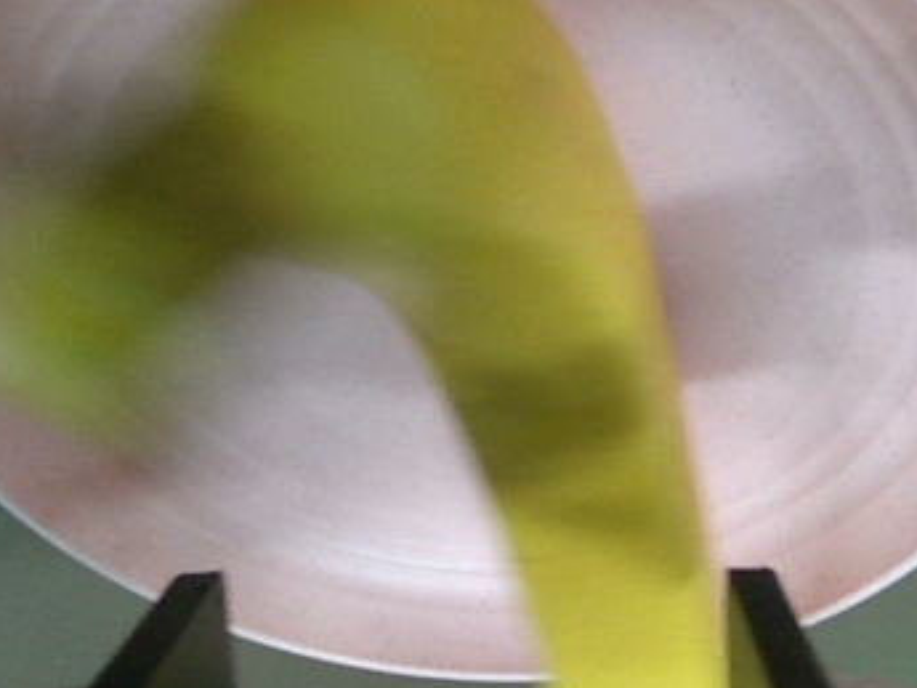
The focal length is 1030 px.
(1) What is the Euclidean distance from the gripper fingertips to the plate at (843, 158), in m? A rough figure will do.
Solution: 0.09
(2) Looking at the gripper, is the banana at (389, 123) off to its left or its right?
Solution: left
